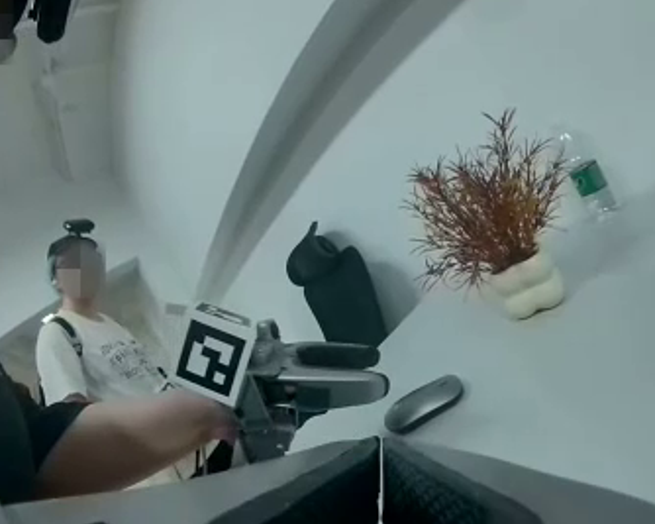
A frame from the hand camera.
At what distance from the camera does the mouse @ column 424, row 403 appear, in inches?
Around 12.4 in
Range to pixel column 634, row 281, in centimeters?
Around 24.2 cm
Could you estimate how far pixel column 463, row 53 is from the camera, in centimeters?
Around 57.9 cm
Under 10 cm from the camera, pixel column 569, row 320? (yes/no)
No
